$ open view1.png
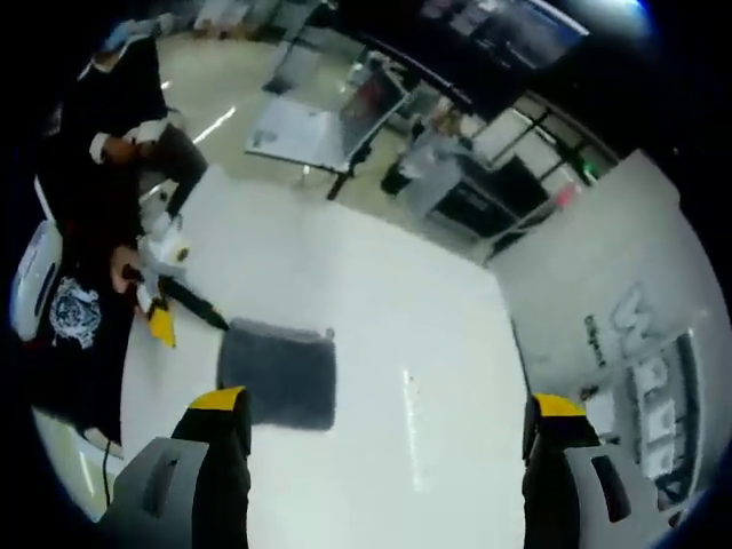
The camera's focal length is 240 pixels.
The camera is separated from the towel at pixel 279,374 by 0.352 m.
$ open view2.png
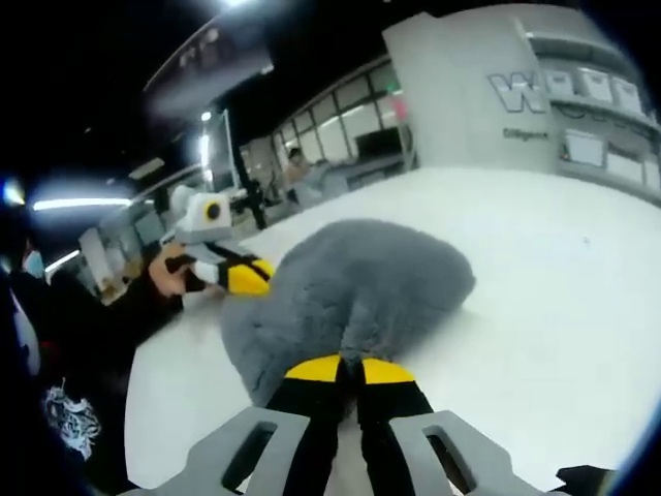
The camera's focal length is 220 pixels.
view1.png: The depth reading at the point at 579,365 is 1.821 m.
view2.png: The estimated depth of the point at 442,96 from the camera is 1.992 m.
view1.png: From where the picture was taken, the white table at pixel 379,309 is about 0.579 m away.
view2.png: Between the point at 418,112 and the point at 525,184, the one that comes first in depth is the point at 525,184.
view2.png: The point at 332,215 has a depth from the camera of 0.596 m.
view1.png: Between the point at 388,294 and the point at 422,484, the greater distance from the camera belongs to the point at 388,294.
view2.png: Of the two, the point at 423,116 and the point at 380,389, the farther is the point at 423,116.
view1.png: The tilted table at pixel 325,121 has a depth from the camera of 0.606 m.
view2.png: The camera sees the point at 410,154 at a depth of 2.659 m.
